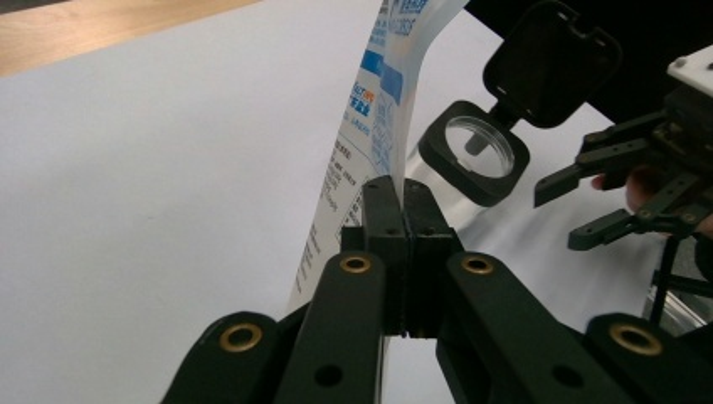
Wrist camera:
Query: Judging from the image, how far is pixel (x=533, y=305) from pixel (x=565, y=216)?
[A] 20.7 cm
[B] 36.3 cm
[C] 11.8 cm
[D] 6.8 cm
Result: B
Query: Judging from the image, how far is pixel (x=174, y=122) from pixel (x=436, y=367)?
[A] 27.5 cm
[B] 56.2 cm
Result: A
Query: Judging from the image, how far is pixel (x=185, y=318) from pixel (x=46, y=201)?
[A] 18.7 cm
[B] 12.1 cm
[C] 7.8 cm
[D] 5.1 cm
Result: B
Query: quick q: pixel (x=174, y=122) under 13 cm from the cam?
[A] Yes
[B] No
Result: B
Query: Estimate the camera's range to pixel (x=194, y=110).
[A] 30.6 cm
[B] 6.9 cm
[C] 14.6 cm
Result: A
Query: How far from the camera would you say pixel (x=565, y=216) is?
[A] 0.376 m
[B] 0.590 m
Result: A
